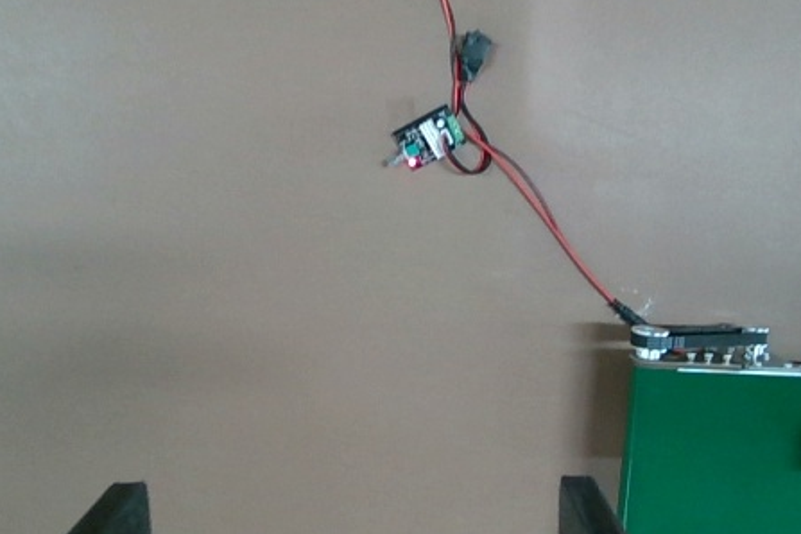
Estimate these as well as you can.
In gripper coordinates, the offset from the fingertips to the small circuit board at x=423, y=142 is 2.6 cm right, 9.9 cm up and 39.8 cm forward.
